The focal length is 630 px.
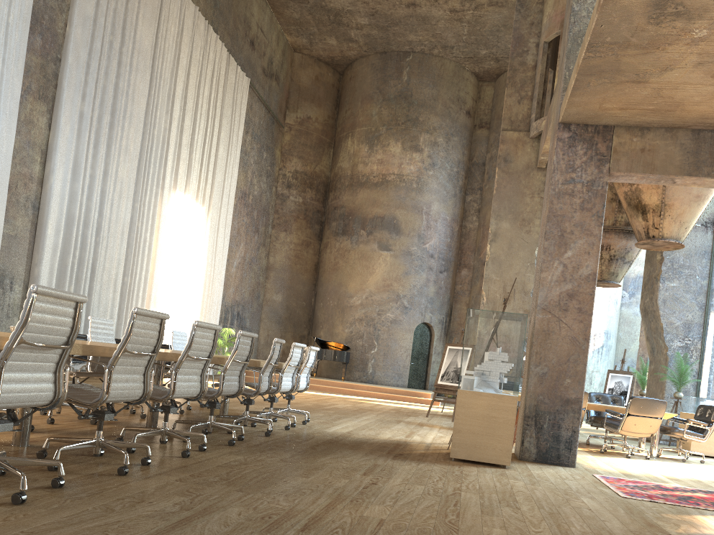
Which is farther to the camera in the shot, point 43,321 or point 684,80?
point 684,80

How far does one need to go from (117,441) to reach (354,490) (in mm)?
1574

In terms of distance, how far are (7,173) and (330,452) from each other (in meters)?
7.24

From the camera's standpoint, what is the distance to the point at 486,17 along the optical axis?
1994 cm

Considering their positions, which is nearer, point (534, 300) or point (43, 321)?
point (43, 321)

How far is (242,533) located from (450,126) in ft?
68.7

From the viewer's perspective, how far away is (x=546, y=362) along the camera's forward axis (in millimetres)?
7029

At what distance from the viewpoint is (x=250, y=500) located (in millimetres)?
3410

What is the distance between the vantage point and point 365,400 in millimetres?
16229

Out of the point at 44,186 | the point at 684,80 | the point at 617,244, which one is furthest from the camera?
the point at 617,244

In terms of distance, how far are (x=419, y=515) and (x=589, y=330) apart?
13.7ft

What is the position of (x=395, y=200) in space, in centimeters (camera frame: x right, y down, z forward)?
(129, -221, 2165)

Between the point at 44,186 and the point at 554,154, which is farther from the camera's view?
the point at 44,186

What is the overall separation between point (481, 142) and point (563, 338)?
57.0 ft

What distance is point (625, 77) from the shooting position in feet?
20.7

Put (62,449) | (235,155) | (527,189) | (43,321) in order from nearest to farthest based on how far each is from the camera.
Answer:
(43,321) → (62,449) → (527,189) → (235,155)

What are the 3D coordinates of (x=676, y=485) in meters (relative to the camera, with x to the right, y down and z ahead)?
(3.26, 2.21, 6.21)

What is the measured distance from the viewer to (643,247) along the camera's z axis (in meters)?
11.8

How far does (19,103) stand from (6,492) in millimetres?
8639

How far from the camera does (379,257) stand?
2138 centimetres

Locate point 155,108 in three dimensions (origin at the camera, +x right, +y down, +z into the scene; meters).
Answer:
(-4.29, -3.33, 14.04)

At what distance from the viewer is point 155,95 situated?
1394 cm

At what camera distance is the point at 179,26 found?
14.9m
